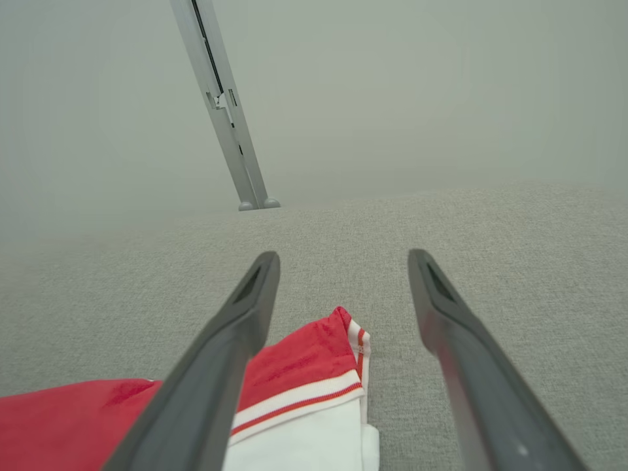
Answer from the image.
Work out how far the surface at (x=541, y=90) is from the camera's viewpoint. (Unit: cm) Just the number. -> 63.3
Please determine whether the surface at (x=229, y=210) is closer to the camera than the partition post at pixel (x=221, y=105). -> nope
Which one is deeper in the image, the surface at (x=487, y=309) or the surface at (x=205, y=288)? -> surface at (x=205, y=288)
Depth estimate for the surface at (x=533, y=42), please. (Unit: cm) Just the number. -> 58.9
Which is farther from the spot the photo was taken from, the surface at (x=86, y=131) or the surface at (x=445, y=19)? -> surface at (x=86, y=131)
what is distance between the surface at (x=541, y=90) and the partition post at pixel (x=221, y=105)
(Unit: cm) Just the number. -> 68.7
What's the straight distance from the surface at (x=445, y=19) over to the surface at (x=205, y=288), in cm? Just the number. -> 64.3
